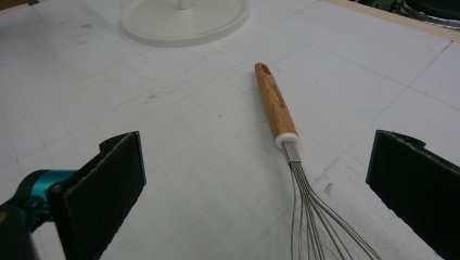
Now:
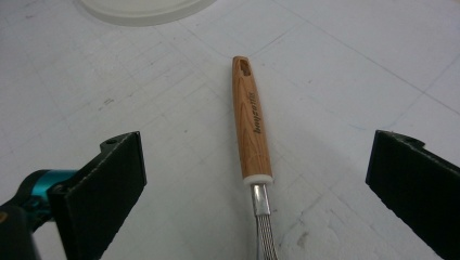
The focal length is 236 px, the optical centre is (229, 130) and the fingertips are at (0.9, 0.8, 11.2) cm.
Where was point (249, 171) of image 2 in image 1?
[280, 131]
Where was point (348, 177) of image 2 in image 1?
[359, 143]
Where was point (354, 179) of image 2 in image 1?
[363, 144]
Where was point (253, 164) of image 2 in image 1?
[282, 126]
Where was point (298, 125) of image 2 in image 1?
[313, 109]
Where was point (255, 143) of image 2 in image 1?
[282, 113]
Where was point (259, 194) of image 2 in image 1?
[290, 148]
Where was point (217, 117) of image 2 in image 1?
[245, 106]
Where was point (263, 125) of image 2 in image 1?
[285, 105]
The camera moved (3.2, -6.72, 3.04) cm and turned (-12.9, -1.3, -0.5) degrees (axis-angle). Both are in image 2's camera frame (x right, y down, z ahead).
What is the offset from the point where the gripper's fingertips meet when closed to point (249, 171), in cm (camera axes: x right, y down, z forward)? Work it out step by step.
Same point in image 1: (280, 131)
Lens distortion: small
Corrected for the turn = (280, 131) rotated by (12.9, 1.3, 0.5) degrees = (287, 77)
Parallax in y = 77 - 171 = -94 px
Pixels from centre = 77 - 130 = -53 px
Depth = (focal length * move down - pixels from centre * move ahead) / parallax = (236 * (-6.72) - (-53) * 3.04) / (-94) = (-1585.92 - (-161.12)) / (-94) = -1424.8 / (-94) = 15.2 cm
Right of the camera = (x - centre x) * depth / focal length = (249 - 229) * 15.2 / 236 = 1.3 cm
Down from the camera = (y - centre y) * depth / focal length = (171 - 130) * 15.2 / 236 = 2.6 cm
Offset = (right, down, depth) - fingertips = (1.3, 2.6, 15.2) - (0.9, 0.8, 11.2) = (0.4, 1.8, 4.0) cm
Between the fingers? no
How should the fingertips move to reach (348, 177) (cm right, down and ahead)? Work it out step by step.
Same point in image 1: (359, 143)
Lens distortion: small
Corrected for the turn = (359, 143) rotated by (12.9, 1.3, 0.5) degrees = (368, 90)
Parallax in y = 90 - 177 = -87 px
Pixels from centre = 90 - 130 = -40 px
Depth = (focal length * move down - pixels from centre * move ahead) / parallax = (236 * (-6.72) - (-40) * 3.04) / (-87) = (-1585.92 - (-121.6)) / (-87) = -1464.32 / (-87) = 16.8 cm
Right of the camera = (x - centre x) * depth / focal length = (348 - 229) * 16.8 / 236 = 8.5 cm
Down from the camera = (y - centre y) * depth / focal length = (177 - 130) * 16.8 / 236 = 3.3 cm
Offset = (right, down, depth) - fingertips = (8.5, 3.3, 16.8) - (0.9, 0.8, 11.2) = (7.6, 2.5, 5.6) cm
Between the fingers? no
